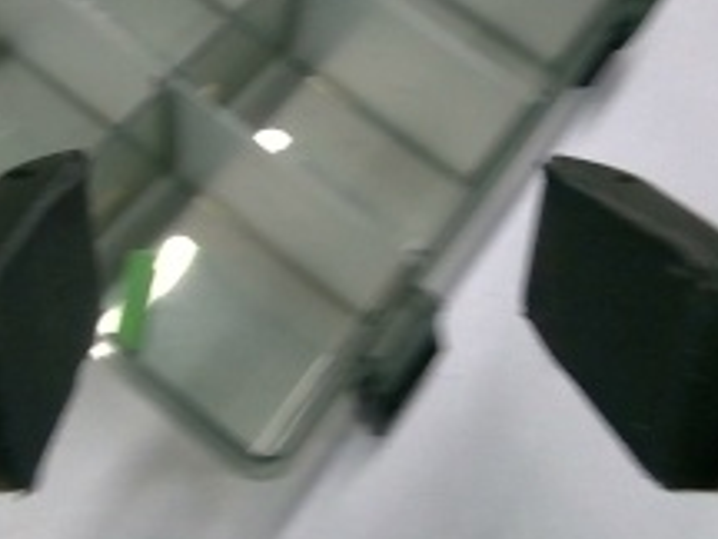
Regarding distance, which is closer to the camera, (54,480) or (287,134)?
(54,480)

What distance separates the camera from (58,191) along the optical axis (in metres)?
0.086

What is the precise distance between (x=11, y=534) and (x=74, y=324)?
0.079 meters

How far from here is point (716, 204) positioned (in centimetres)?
21.4

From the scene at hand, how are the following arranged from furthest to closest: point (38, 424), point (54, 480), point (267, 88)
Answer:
point (267, 88)
point (54, 480)
point (38, 424)

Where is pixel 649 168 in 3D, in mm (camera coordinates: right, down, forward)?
(81, -29, 214)

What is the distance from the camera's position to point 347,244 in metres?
0.151

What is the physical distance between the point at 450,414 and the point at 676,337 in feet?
0.314

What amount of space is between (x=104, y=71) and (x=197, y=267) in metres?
0.050

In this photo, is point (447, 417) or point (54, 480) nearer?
point (54, 480)

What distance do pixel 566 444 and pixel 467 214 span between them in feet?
0.219

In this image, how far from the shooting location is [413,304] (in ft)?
0.472

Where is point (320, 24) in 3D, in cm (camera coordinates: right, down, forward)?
(-1.0, -6.1, 18.0)

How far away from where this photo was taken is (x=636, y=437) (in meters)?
0.093

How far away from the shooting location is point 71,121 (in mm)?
178

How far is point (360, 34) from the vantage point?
0.572 feet

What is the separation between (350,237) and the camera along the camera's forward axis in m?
0.148

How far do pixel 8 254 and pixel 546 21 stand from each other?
0.171 meters

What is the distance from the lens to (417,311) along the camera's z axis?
0.146 metres

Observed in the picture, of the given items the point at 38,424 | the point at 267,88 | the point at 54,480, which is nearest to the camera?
the point at 38,424

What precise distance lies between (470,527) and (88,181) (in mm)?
118

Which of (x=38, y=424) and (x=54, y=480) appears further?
(x=54, y=480)

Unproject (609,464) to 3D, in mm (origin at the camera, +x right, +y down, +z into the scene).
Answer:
(59, 46, 180)
